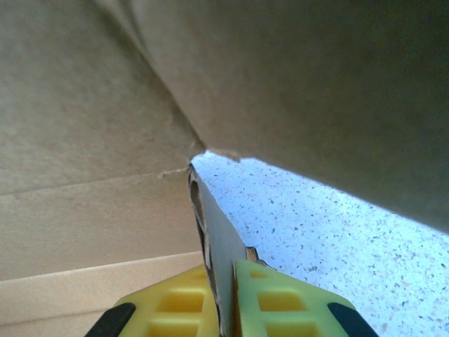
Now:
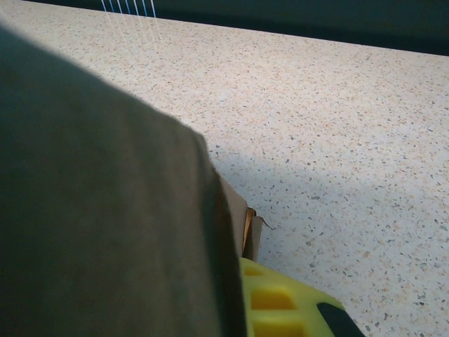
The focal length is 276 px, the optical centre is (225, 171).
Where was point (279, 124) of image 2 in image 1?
[255, 188]
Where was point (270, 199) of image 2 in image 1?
hidden
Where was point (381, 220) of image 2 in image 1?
[387, 279]
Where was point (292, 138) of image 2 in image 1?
[272, 202]
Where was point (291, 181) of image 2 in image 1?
[283, 254]
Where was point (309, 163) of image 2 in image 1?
[296, 228]
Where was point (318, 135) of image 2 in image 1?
[298, 191]
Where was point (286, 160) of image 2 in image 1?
[272, 230]
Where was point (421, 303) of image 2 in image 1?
out of view
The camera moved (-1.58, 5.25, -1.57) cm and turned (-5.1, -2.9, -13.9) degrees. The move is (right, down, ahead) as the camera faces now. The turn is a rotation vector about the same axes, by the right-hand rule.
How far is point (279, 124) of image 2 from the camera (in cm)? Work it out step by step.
In image 1: (255, 188)
Lens distortion: small
Corrected for the turn = (255, 188) rotated by (5.1, 2.9, 13.9) degrees = (267, 172)
Shift in y = 172 - 124 = 48 px
Pixels from centre = 172 - 171 = 1 px
Depth = (focal length · move down - pixels from centre · move ahead) / shift = (276 · 5.25 - 1 · (-1.57)) / 48 = (1449 - (-1.57)) / 48 = 1450.57 / 48 = 30.2 cm
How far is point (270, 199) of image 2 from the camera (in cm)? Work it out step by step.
In image 1: hidden, so can't triangulate
Depth ≈ 24.3 cm
